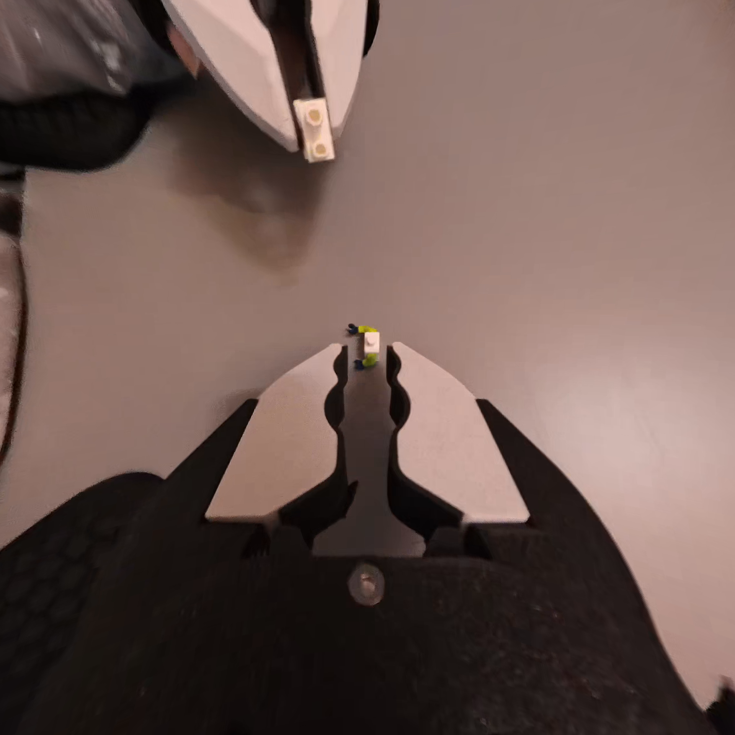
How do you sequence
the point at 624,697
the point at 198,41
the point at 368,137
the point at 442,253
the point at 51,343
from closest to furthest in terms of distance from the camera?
the point at 624,697, the point at 198,41, the point at 442,253, the point at 368,137, the point at 51,343

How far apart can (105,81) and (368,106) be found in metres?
0.197

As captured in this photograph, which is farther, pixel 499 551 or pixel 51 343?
pixel 51 343

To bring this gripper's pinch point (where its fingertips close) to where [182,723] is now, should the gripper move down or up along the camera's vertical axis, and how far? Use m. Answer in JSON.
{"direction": "down", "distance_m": 0.051}

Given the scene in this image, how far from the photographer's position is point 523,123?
18.2 cm

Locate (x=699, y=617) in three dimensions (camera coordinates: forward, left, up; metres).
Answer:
(0.131, -0.141, -0.106)

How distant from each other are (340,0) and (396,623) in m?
0.150

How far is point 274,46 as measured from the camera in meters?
0.088

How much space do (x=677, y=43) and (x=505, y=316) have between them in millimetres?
181

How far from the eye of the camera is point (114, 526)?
169 mm

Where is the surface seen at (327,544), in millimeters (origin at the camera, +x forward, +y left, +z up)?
(164, 21, -94)

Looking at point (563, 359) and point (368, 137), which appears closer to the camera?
point (563, 359)

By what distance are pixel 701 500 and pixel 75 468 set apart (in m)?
0.346

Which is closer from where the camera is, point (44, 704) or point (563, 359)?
point (44, 704)

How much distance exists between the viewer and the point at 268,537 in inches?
2.50

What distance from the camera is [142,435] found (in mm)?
197

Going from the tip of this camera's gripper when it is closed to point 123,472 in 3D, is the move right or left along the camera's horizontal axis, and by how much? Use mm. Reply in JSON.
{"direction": "left", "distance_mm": 155}

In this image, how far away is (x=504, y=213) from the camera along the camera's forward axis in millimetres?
175

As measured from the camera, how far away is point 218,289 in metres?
0.204

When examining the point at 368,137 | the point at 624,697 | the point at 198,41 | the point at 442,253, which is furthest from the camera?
the point at 368,137

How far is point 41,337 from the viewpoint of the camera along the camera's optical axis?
0.227 m

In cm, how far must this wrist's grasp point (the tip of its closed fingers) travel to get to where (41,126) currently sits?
32.0

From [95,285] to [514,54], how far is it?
1.050 feet

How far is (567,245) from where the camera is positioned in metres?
0.165

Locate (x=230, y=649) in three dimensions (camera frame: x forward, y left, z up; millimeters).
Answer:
(43, 19, -39)

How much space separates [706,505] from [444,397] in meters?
0.142

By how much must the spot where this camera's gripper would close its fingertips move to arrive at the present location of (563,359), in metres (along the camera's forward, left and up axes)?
(0.013, -0.100, -0.004)
